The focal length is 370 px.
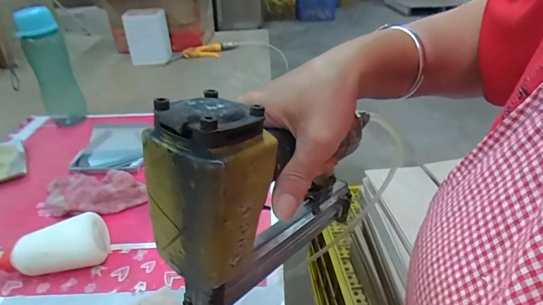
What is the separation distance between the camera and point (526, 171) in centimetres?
16.2

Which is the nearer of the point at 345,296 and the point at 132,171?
the point at 132,171

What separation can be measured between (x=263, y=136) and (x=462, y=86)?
0.226 meters

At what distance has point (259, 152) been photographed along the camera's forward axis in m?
0.198

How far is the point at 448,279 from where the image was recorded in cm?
17.7

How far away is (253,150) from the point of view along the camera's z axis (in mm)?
195

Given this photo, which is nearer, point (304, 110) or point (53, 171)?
point (304, 110)

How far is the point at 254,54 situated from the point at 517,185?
112.3 centimetres

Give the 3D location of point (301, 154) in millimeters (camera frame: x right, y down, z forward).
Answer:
(20, 1, 245)

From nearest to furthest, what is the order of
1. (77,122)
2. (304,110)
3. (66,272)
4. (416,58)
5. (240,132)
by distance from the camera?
(240,132) → (304,110) → (416,58) → (66,272) → (77,122)

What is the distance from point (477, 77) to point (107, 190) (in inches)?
19.86

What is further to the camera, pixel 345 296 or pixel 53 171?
pixel 345 296

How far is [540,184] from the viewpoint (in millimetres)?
155

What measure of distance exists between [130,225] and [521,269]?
50.0 centimetres

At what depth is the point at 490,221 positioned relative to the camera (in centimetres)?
16.9

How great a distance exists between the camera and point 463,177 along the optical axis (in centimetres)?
20.9

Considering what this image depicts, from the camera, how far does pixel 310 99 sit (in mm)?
247

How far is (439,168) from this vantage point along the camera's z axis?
859 millimetres

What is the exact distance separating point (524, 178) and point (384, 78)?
0.152 metres

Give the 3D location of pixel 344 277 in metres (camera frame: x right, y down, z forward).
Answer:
(0.180, 0.310, 0.910)

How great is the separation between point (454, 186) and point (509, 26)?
0.141m

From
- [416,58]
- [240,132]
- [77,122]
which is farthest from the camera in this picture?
[77,122]

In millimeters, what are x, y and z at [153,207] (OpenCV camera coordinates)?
(-69, 32, 214)
